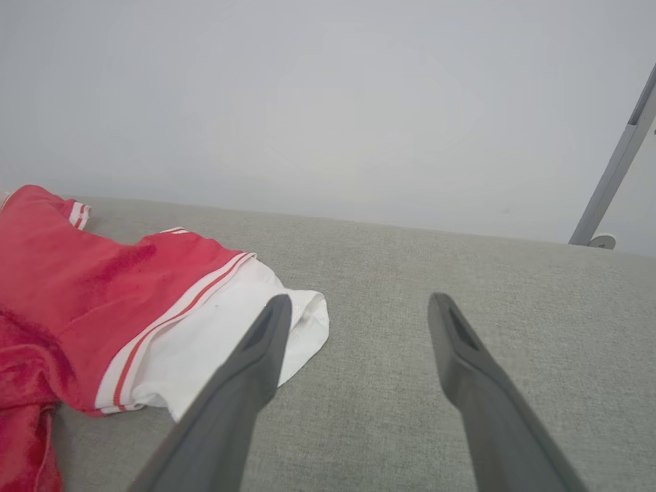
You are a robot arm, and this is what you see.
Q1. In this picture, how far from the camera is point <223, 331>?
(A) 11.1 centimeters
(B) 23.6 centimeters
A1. (B) 23.6 centimeters

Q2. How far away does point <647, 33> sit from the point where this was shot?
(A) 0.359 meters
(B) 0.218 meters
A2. (A) 0.359 meters

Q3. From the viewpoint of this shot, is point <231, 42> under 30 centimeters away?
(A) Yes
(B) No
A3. (B) No

